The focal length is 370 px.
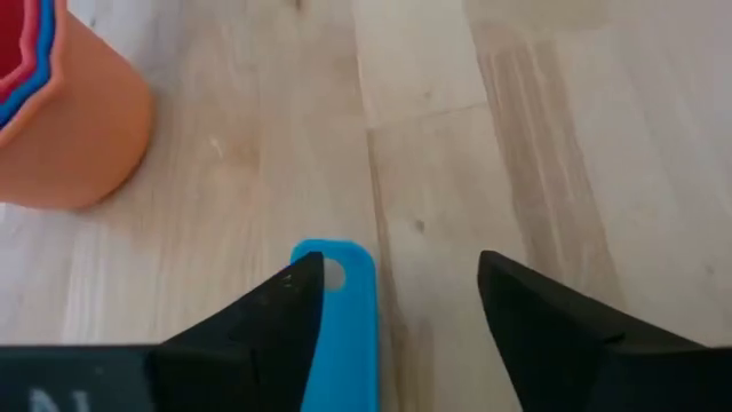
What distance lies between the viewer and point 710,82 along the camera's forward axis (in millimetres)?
116

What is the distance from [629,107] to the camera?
0.120 meters

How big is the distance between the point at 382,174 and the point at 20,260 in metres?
0.176

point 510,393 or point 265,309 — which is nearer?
point 265,309

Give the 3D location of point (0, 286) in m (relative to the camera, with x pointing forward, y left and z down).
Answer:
(0.169, 0.170, 0.036)

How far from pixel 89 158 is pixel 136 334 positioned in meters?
0.072

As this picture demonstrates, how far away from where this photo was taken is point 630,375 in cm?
5.3

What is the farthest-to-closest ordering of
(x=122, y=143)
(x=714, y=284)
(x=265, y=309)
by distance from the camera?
(x=122, y=143)
(x=714, y=284)
(x=265, y=309)

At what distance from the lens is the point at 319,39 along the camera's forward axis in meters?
0.163

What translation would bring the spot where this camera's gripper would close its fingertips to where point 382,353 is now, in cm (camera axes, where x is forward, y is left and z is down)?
(0.8, 0.6, 2.7)

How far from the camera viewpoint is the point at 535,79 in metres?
0.131

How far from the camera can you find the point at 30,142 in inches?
4.99

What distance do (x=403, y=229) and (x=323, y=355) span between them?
49mm

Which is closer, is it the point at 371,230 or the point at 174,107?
the point at 371,230

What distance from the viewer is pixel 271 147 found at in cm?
15.3

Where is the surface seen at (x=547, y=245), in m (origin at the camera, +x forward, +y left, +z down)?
(0.114, -0.055, 0.011)

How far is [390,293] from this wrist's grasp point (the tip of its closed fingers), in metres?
0.016

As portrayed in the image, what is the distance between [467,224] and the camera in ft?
0.403

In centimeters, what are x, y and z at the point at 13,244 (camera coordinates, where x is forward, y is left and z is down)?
(17.6, 17.0, 1.7)

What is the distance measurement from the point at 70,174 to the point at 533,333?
0.170 m

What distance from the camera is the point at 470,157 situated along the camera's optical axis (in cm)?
12.9

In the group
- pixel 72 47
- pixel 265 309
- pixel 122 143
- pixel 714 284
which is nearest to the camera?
pixel 265 309

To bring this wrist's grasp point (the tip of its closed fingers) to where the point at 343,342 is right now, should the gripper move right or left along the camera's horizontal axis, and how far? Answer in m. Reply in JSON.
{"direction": "left", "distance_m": 0.018}

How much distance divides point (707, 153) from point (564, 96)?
1.74 inches

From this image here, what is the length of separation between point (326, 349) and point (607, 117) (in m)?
0.119

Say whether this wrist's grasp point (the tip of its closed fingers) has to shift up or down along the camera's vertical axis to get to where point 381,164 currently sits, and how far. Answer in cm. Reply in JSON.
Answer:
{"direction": "up", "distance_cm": 3.6}

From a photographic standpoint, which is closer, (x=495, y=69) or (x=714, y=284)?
(x=714, y=284)
